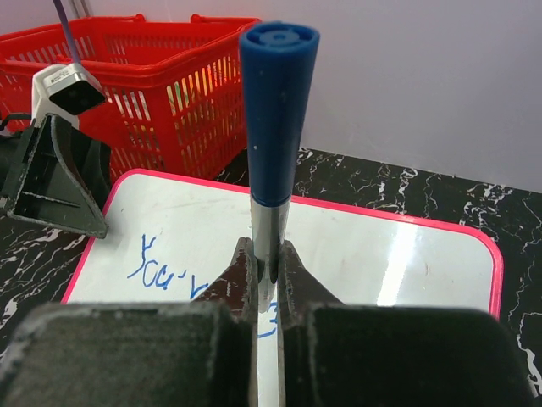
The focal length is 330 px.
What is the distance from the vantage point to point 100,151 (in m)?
0.359

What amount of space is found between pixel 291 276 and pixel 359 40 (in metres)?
0.545

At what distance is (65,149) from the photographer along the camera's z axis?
0.308m

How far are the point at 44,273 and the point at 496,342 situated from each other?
561 millimetres

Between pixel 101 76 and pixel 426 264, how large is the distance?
1.381 feet

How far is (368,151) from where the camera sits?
0.648m

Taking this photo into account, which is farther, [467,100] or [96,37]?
[96,37]

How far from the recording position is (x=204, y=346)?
0.040 m

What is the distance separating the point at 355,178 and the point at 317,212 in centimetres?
35.8

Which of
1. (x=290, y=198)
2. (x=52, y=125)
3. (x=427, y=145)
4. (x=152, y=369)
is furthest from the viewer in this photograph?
(x=427, y=145)

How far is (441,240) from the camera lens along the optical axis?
23.6cm

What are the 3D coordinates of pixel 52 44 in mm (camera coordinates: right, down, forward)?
(-452, -330, 666)

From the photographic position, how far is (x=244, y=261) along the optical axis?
0.385ft

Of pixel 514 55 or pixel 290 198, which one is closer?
pixel 290 198

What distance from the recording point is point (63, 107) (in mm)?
334

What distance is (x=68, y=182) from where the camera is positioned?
0.302 m

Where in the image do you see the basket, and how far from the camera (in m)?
(169, 76), 0.411 m

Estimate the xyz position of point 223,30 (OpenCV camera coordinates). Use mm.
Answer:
(-95, -334, 622)
